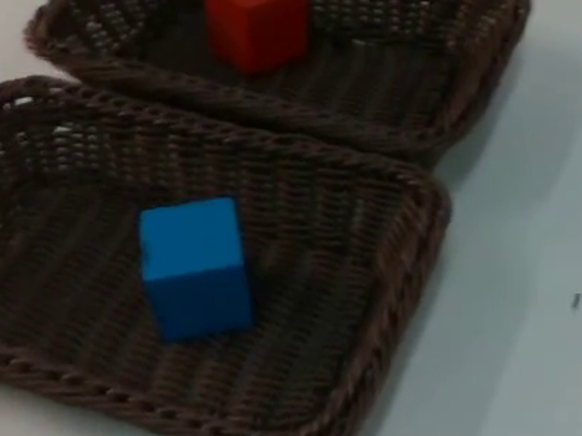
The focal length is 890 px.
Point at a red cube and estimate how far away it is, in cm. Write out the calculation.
Location: (253, 16)
Edge pixels: (209, 30), (309, 5)
Apparent size = √((309 - 209)² + (30 - 5)²) = 103 px
Physical size ≈ 7.1 cm
Distance from the camera = focal length × physical size / apparent size = 890 × 7.1 / 103 = 61.3 cm
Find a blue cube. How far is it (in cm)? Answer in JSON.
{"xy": [194, 269], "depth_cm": 44.0}
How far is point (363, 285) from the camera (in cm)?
49.4
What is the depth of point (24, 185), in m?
0.55
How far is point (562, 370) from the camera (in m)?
0.47
